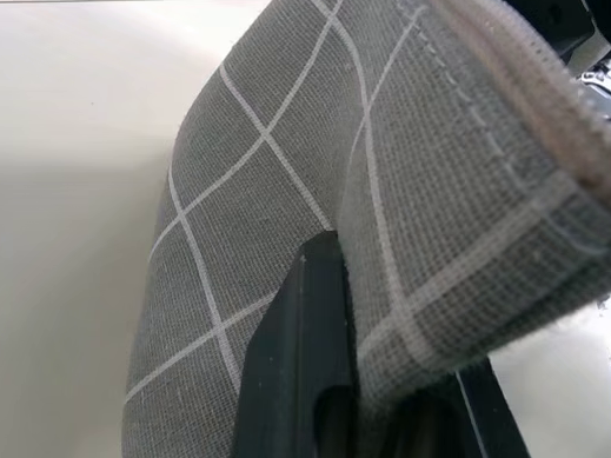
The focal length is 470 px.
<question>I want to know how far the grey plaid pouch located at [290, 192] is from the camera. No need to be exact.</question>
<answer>11cm</answer>
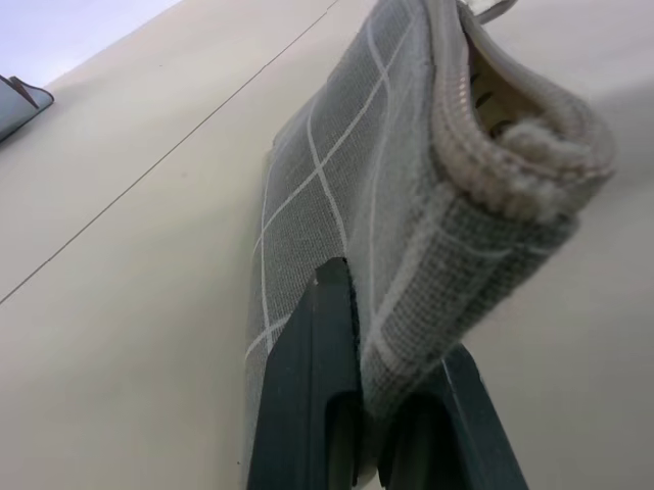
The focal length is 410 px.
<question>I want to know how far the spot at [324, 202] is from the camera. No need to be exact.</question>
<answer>12cm</answer>
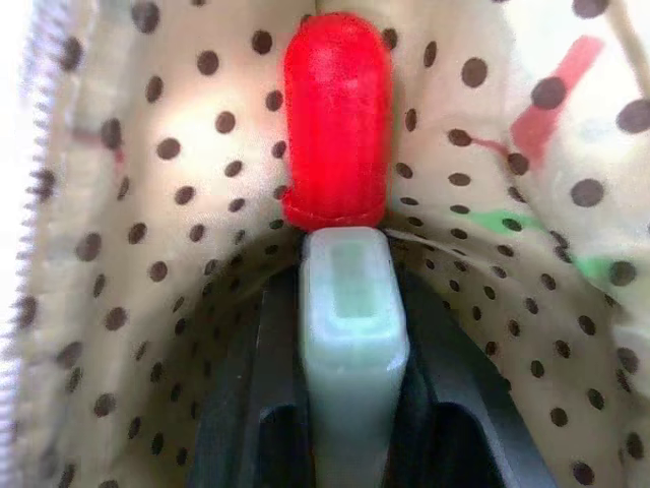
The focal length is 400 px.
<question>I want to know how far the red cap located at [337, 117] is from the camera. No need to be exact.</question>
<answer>7cm</answer>
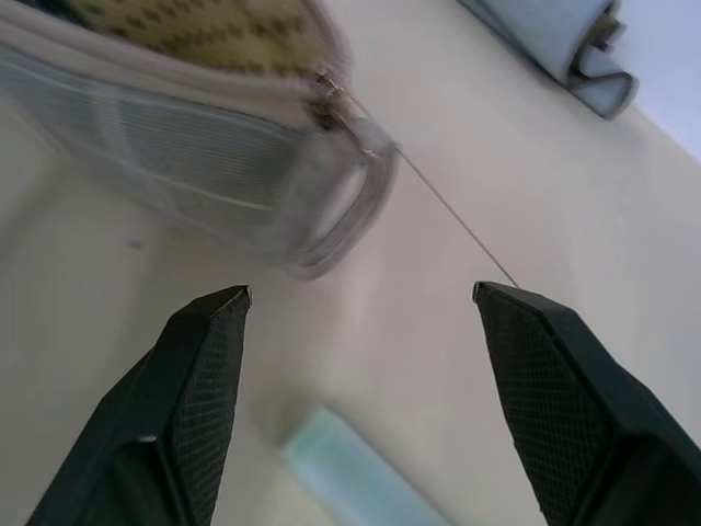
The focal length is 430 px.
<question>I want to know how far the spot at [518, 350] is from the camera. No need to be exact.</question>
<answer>8cm</answer>
